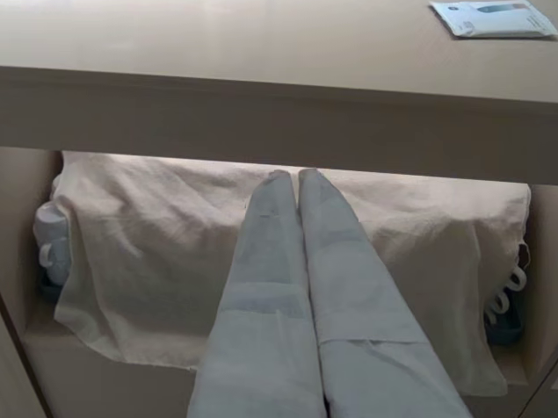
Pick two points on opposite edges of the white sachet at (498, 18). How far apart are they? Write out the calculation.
Actual span ≈ 12.4 cm
Edges: (442, 18), (547, 18)
Apparent span = 547 - 442 = 105 px
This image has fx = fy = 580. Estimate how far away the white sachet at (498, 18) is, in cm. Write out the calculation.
Depth = focal length * actual span / apparent span = 580 * 12.4 / 105 = 68.5 cm
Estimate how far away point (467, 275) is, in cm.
85.3
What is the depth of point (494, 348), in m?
0.926
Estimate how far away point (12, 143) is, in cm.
65.1
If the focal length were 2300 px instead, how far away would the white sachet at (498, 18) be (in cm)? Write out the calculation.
Depth = focal length * actual span / apparent span = 2300 * 12.4 / 105 = 271.6 cm
